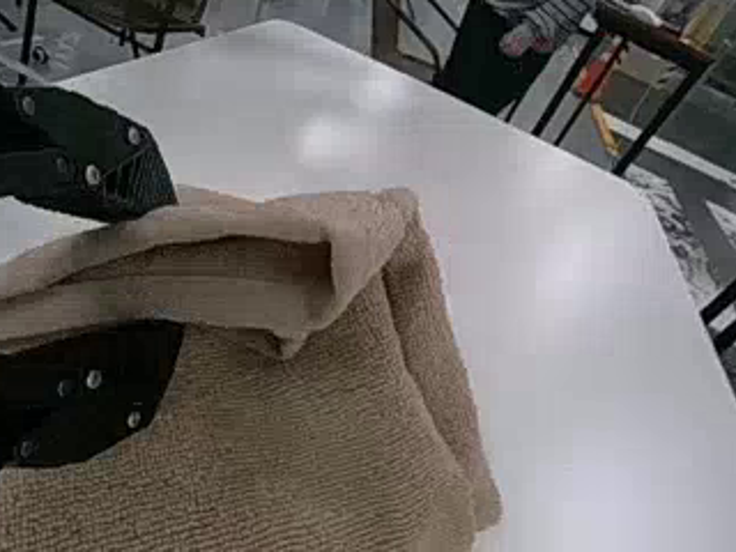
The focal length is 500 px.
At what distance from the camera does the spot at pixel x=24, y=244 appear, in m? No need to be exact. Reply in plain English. Relative to the camera, the spot at pixel x=24, y=244 sits at a depth of 0.26m.
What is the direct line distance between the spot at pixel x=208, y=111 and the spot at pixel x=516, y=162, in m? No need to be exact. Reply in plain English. Between the spot at pixel x=208, y=111 and the spot at pixel x=516, y=162, the distance is 0.38m.
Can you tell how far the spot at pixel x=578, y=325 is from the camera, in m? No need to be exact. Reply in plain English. The spot at pixel x=578, y=325 appears at a camera distance of 0.40m.
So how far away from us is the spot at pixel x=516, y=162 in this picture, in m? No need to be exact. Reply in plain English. The estimated depth of the spot at pixel x=516, y=162 from the camera is 0.63m.
